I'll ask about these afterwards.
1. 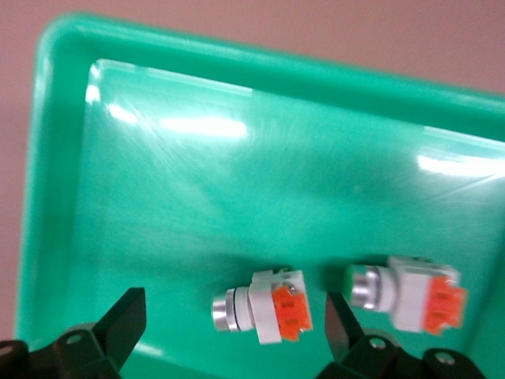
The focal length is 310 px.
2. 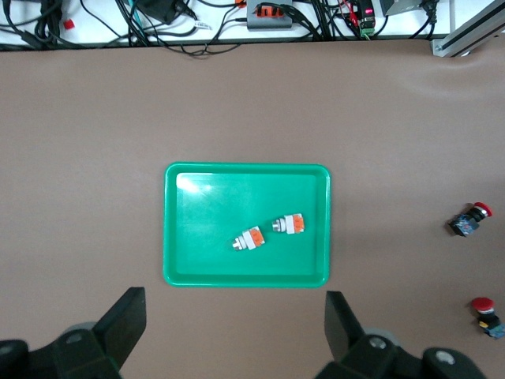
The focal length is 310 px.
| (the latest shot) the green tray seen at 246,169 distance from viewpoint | 62.8 centimetres |
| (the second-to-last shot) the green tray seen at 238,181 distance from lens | 20.9 centimetres |
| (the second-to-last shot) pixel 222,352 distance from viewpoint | 23.1 centimetres |
